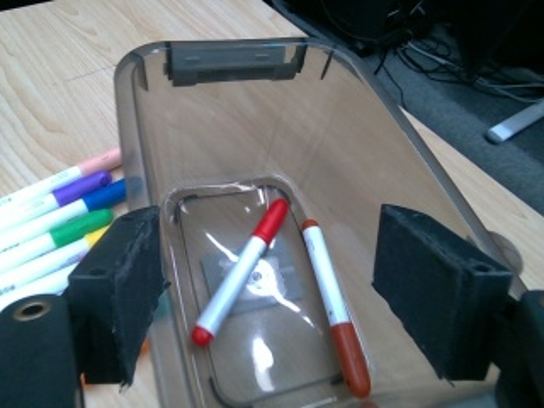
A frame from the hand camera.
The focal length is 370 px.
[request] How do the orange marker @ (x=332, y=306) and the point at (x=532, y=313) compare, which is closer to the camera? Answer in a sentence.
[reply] Measured from the camera, the closer of the orange marker @ (x=332, y=306) and the point at (x=532, y=313) is the point at (x=532, y=313).
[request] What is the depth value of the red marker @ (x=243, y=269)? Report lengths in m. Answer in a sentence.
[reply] The distance from the camera to the red marker @ (x=243, y=269) is 0.274 m.
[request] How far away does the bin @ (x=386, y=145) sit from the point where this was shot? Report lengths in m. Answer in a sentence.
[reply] The distance from the camera to the bin @ (x=386, y=145) is 0.240 m.
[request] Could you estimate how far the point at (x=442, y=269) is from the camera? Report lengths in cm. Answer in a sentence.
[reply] Seen from the camera, the point at (x=442, y=269) lies at a depth of 7.6 cm.
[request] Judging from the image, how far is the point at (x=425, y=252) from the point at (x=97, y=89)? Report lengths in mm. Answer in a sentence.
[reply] The Euclidean distance from the point at (x=425, y=252) to the point at (x=97, y=89) measures 381 mm.
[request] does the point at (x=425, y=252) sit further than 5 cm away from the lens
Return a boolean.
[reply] true
